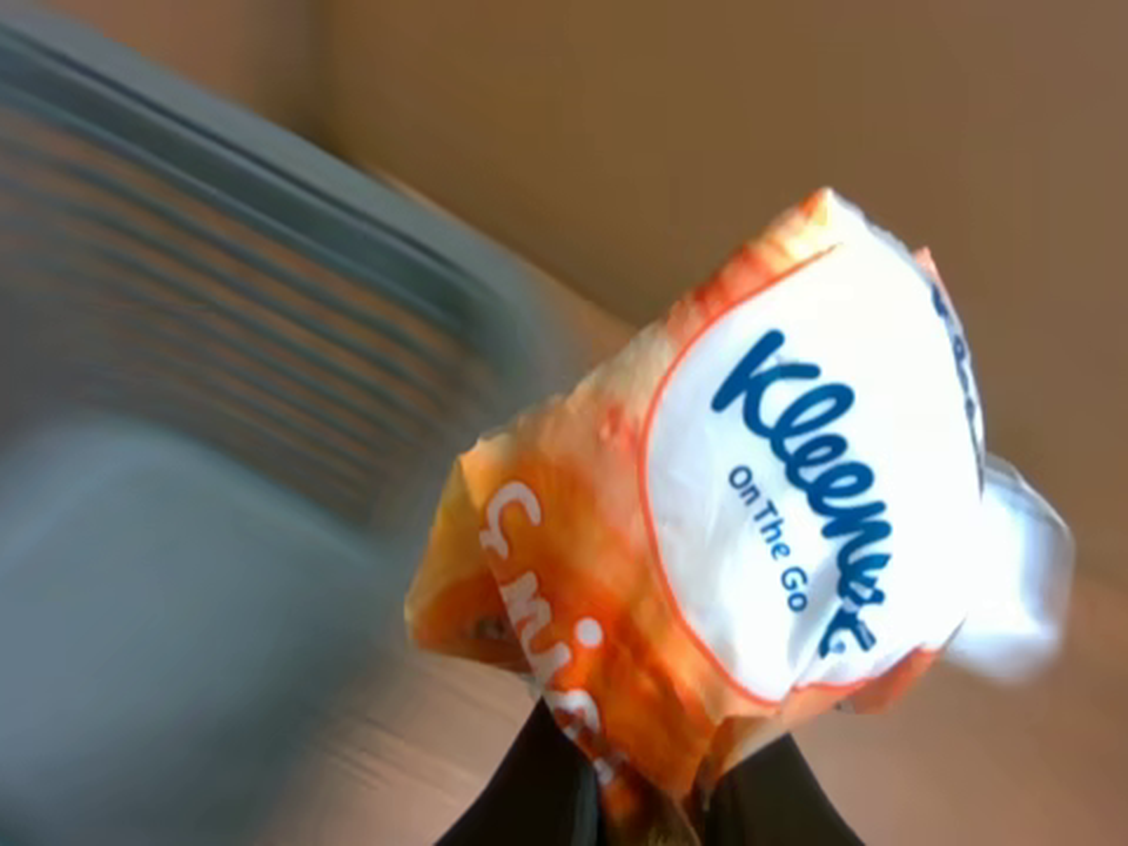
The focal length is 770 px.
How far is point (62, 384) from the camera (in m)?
0.416
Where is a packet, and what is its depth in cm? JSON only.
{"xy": [701, 539], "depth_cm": 6.8}
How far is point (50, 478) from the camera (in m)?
0.428
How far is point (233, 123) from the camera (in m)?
0.346
